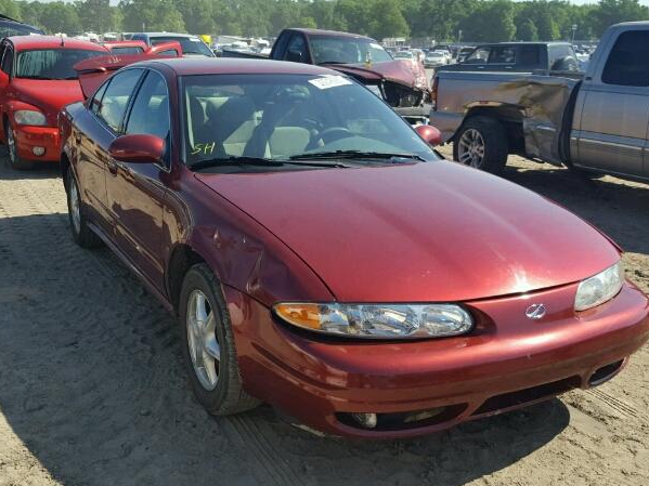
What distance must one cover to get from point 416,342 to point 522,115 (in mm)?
5987

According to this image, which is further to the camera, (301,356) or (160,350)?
(160,350)

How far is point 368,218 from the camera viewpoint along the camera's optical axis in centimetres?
293

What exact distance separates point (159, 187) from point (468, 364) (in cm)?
191

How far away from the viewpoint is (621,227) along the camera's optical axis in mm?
6451

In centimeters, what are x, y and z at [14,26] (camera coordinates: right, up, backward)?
(-749, 524, -1669)

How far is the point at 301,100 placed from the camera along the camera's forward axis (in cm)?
397

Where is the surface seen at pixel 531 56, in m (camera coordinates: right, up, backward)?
(4.91, 4.42, -16.35)

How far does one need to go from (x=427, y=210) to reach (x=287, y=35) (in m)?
10.1

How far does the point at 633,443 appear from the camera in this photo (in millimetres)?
2976

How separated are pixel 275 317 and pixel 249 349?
0.22 metres

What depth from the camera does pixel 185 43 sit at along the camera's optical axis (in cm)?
1676

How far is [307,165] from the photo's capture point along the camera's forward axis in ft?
11.7

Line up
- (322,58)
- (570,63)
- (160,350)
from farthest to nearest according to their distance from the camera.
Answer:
(570,63), (322,58), (160,350)

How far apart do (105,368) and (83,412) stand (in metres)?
0.43

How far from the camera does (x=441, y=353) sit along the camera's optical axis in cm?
241

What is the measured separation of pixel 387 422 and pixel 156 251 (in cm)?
166

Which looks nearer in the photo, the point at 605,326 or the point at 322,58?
the point at 605,326

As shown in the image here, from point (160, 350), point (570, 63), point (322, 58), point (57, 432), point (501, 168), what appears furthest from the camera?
point (570, 63)

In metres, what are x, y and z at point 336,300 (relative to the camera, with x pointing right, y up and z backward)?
(0.04, -0.20, -2.46)

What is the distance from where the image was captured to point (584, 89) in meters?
7.17

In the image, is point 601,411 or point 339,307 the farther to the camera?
point 601,411

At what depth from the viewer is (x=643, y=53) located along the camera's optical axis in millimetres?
6852
